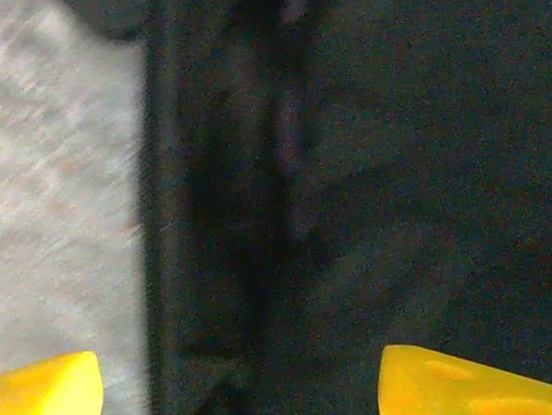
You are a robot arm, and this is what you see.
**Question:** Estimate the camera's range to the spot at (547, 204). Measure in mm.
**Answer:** 201 mm

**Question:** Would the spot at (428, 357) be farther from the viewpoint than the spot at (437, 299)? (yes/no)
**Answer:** No

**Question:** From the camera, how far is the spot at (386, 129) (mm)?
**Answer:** 209 mm

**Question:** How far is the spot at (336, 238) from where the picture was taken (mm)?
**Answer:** 216 mm

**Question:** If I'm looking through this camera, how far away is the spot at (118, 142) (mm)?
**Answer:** 253 mm

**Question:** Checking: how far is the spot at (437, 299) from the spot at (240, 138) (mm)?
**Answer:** 97 mm

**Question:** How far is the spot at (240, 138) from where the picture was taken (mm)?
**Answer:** 212 mm

